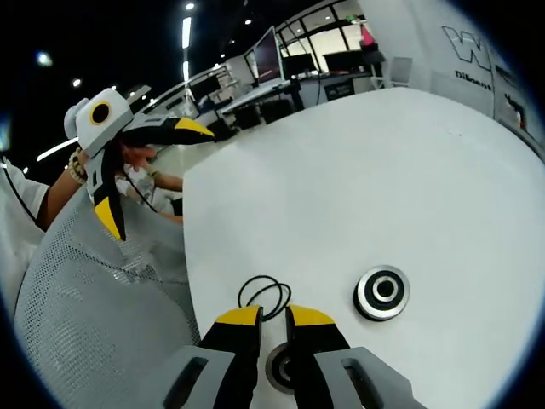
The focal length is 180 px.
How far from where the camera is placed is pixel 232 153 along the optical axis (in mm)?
436

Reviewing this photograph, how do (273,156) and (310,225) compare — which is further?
(273,156)

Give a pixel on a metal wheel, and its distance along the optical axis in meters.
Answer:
[280,367], 0.087 meters

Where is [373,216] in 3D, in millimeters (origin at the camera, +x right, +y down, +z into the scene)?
(105, 1, 172)

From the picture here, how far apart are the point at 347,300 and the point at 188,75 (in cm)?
529.2

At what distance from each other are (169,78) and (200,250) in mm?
5210

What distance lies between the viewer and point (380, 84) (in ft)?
4.974

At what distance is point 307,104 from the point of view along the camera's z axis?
5.510ft

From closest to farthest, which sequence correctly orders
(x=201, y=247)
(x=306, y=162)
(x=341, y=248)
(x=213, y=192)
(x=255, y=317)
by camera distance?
(x=255, y=317), (x=341, y=248), (x=201, y=247), (x=306, y=162), (x=213, y=192)

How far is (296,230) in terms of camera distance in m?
0.194

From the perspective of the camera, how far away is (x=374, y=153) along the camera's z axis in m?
0.249

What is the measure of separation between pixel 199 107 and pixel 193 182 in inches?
142.25

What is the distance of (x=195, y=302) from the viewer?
16.6cm

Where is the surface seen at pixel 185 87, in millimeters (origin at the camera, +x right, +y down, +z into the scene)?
(-2328, -3324, 3378)

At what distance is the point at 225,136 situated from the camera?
3.375m

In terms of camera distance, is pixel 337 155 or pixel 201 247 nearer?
pixel 201 247

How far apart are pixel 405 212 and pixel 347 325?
0.133 m

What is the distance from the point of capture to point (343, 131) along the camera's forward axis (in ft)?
1.098
